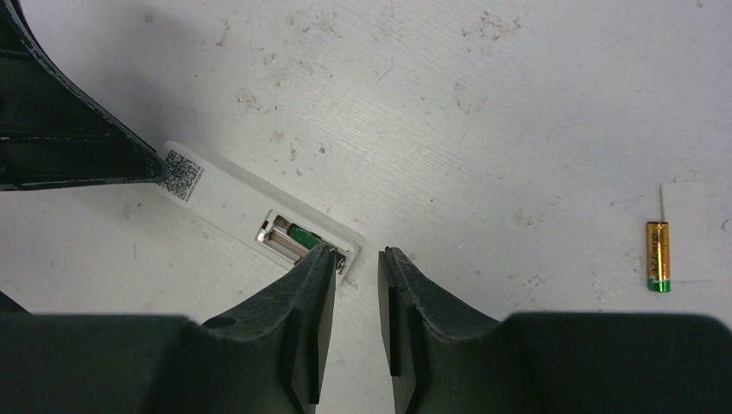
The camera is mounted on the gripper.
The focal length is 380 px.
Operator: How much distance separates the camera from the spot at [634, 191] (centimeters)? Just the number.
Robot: 23.4
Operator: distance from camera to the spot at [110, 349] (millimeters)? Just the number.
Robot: 32
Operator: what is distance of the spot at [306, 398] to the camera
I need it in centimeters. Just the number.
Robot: 8.9
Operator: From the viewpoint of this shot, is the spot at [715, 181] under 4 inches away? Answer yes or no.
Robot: no
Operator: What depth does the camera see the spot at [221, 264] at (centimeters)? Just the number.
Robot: 26.5
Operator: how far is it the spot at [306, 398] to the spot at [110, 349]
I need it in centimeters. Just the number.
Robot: 6.7
